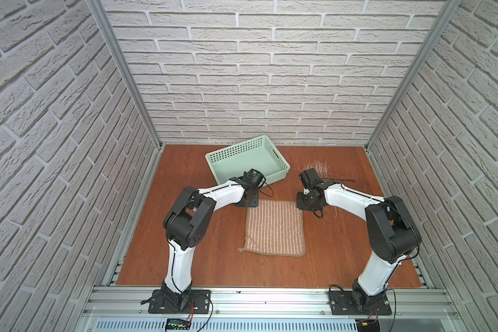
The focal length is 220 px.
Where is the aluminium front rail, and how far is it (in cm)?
(277, 317), 74.2 cm
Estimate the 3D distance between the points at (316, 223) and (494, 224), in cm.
52.5
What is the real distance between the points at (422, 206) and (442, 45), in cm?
60.0
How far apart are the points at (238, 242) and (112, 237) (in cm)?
49.9
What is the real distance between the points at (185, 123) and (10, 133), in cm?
71.3
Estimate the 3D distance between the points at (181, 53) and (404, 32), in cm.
85.2
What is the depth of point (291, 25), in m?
0.81
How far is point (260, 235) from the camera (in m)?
0.90
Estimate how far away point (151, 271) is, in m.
0.82
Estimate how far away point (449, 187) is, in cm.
76.1
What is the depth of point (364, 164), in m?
1.15
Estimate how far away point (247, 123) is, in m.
1.17
